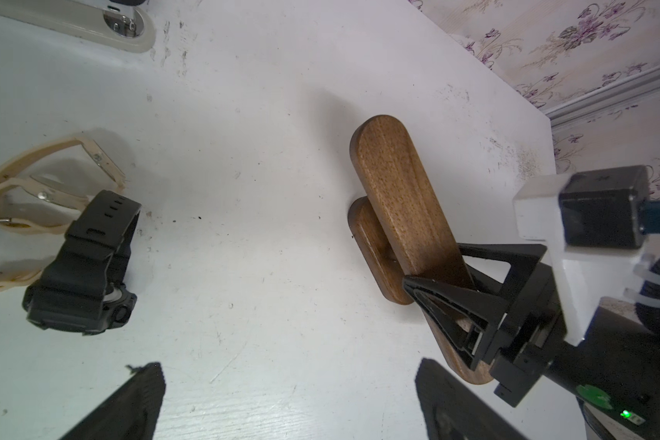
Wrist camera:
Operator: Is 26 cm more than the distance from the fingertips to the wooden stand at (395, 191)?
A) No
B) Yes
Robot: B
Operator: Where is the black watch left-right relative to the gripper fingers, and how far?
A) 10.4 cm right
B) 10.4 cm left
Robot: B
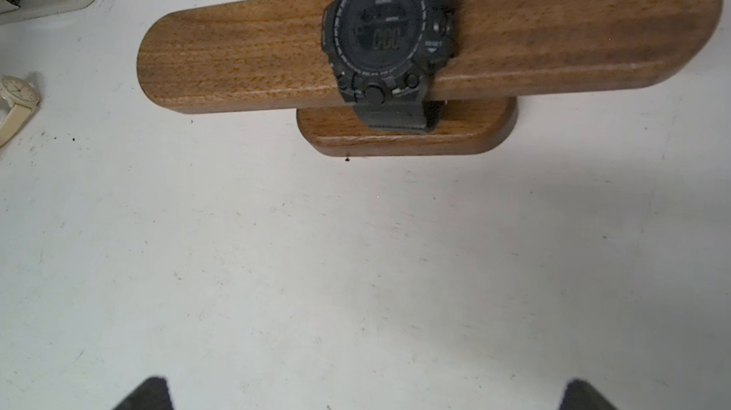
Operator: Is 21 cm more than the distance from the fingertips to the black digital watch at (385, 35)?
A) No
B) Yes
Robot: B
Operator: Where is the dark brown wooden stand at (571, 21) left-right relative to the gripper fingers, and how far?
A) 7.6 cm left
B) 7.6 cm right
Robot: B
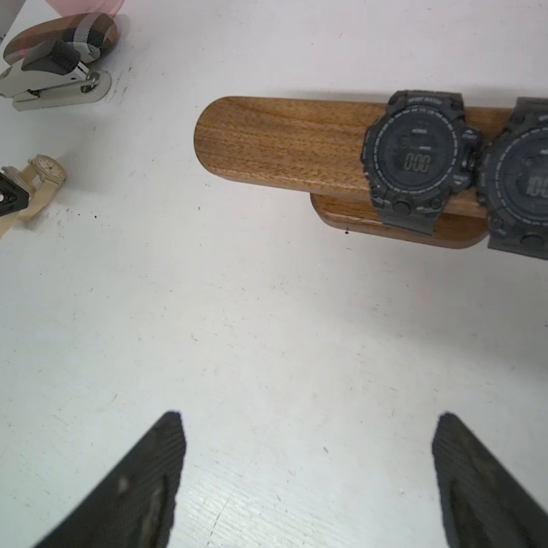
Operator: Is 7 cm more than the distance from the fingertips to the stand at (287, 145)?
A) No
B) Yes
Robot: A
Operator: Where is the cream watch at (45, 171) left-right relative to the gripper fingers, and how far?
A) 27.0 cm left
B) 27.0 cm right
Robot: A
